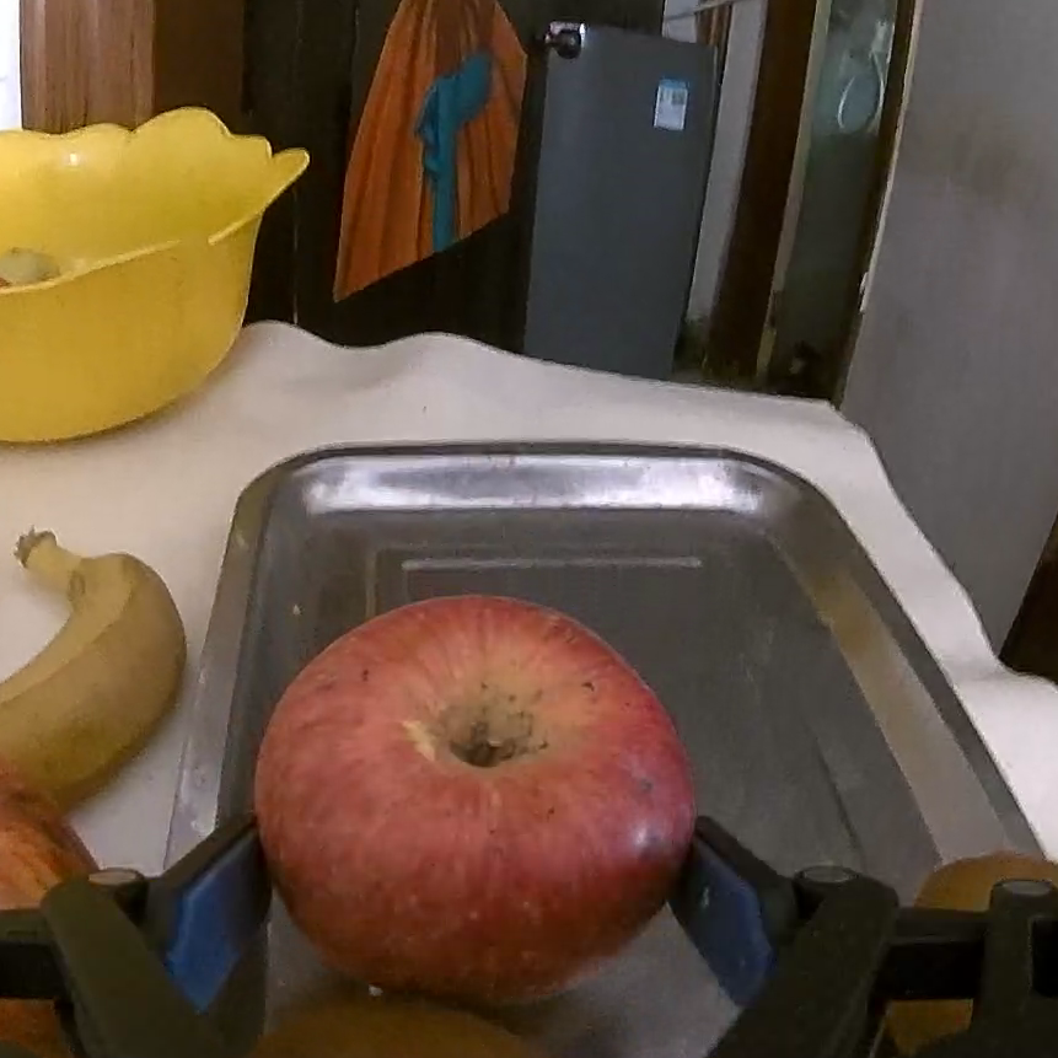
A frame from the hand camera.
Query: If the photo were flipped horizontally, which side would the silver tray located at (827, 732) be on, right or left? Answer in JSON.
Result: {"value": "left"}
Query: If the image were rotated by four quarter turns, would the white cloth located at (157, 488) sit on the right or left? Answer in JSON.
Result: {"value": "left"}
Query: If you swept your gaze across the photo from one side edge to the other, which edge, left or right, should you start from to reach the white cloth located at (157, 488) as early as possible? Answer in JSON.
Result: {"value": "left"}
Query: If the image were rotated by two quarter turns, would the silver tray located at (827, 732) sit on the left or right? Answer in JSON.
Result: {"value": "left"}
